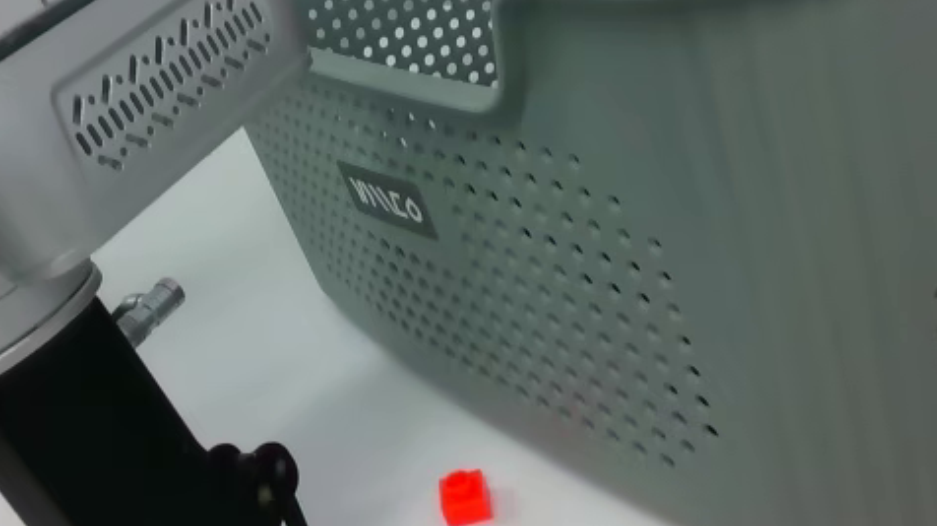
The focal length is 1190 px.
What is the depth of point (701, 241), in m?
0.276
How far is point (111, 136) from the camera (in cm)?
28.0
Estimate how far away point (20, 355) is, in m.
0.283
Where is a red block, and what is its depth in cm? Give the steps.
Position in the image: (465, 497)
Edge pixels: (439, 503), (491, 492)
Size in pixels = √((491 - 439)² + (503 - 492)²) = 53 px
Actual size ≈ 1.8 cm
Depth = focal length · actual size / size in pixels = 1190 · 1.8 / 53 = 40.4 cm
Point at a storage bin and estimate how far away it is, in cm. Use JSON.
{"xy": [648, 205], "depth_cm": 28.4}
